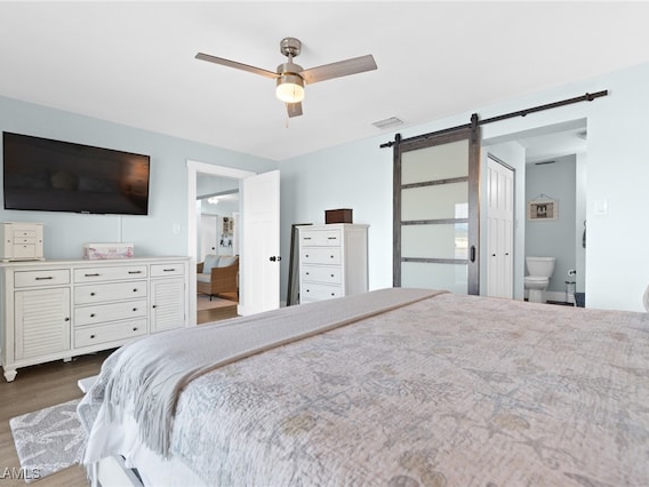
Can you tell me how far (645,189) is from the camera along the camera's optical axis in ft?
7.88

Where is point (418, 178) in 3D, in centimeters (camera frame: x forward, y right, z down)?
(363, 105, -72)

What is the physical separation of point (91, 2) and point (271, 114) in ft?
5.62

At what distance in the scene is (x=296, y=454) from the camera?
0.59 metres

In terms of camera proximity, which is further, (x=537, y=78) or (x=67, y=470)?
(x=537, y=78)

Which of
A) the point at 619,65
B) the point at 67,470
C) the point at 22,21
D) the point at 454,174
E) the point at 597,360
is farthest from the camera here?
the point at 454,174

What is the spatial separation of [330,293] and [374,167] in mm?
1636

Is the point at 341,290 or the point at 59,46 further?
the point at 341,290

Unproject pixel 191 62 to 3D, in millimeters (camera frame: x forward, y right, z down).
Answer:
(2380, -969, -1318)

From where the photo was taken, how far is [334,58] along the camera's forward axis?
2312 mm

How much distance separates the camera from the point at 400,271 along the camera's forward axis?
378 cm

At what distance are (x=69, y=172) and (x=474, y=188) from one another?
3.98 m

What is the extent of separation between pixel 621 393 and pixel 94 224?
4143 millimetres

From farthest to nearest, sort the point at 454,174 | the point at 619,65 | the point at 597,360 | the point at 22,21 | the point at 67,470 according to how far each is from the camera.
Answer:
the point at 454,174 → the point at 619,65 → the point at 22,21 → the point at 67,470 → the point at 597,360

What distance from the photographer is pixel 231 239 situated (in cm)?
936

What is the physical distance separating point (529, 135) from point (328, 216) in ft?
7.38

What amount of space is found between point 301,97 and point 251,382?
1.84 metres

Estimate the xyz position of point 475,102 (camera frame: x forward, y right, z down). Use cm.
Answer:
(306, 143, -133)

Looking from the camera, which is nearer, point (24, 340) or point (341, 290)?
point (24, 340)

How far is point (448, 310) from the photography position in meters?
1.71

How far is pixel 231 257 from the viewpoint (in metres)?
6.64

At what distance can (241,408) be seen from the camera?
0.73m

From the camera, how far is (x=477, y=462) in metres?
0.52
